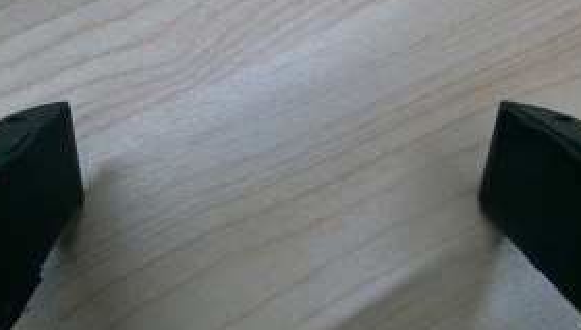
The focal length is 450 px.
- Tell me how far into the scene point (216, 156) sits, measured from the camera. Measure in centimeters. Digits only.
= 10.8
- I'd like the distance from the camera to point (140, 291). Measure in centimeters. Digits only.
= 9.7
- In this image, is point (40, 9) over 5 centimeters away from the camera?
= Yes.
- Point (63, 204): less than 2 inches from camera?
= No.
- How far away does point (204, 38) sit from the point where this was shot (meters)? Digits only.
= 0.117
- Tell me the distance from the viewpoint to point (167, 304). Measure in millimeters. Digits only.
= 97
